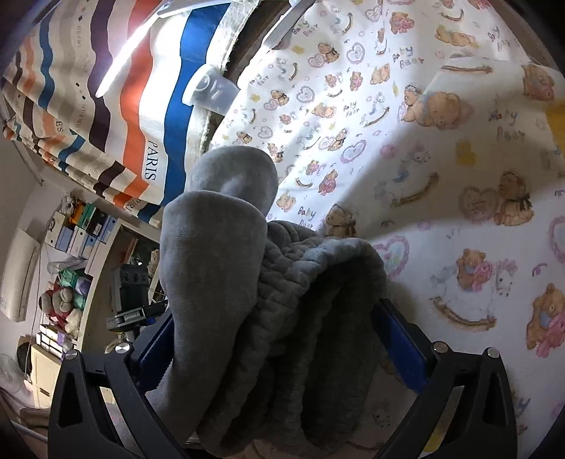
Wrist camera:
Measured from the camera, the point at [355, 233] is 6.3 inches away.
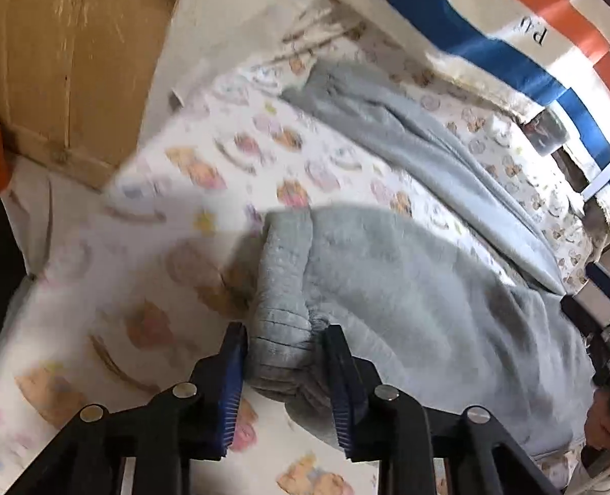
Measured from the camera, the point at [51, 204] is 32.7 inches away.
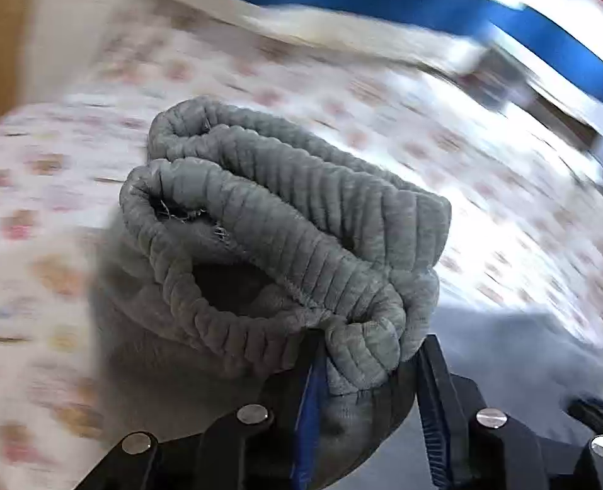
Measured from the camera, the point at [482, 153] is 19.3 inches away.
